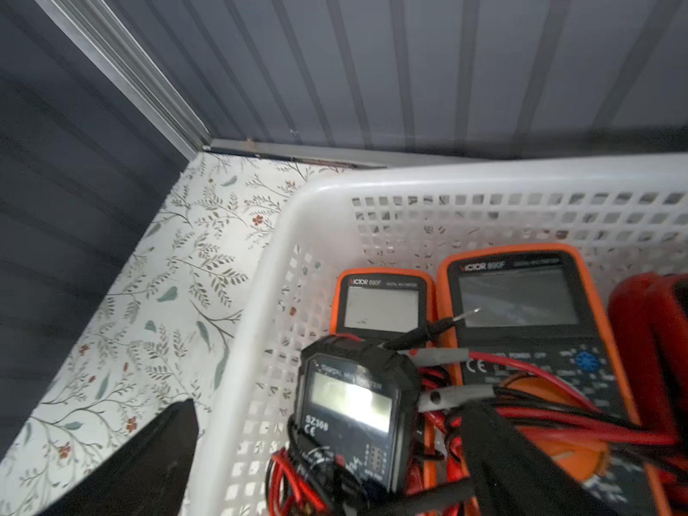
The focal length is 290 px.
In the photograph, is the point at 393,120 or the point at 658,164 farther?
the point at 393,120

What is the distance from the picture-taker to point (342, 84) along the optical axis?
30.8cm

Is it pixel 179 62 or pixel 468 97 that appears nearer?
pixel 468 97

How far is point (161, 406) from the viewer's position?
293mm

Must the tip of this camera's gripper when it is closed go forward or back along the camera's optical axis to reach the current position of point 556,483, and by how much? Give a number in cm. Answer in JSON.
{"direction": "back", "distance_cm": 3.2}

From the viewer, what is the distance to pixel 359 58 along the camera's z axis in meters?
0.278

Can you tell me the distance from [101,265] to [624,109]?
0.602m

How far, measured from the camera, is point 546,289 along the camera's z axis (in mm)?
168

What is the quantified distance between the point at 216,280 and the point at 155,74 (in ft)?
0.950

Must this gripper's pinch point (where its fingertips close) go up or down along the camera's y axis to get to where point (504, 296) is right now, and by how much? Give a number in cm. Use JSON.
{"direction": "up", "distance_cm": 2.9}

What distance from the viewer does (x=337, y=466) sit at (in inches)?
5.68

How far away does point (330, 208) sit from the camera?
23.3 centimetres

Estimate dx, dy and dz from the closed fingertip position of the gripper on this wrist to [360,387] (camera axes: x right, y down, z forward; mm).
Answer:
(11, 12, 52)

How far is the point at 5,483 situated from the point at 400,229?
1.617 feet

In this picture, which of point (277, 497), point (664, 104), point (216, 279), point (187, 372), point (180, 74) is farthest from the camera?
point (180, 74)

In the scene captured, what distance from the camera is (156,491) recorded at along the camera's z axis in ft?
0.241

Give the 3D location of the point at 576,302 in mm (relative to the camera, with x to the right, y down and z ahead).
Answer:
(124, 22, 161)

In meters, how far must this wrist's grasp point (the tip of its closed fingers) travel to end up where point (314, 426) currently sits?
0.070

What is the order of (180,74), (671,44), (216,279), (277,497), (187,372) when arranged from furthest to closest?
1. (180,74)
2. (216,279)
3. (187,372)
4. (671,44)
5. (277,497)

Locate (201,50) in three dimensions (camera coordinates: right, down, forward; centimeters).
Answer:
(-17.1, -23.1, 33.4)

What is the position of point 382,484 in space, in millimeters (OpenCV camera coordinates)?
(18, 98, 136)

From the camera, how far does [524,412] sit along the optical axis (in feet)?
0.454

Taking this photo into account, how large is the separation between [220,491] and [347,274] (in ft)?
0.518

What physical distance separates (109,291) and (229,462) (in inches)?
12.99

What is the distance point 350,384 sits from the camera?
150 mm

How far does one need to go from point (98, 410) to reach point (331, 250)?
31.2cm

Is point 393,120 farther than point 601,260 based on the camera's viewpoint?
Yes
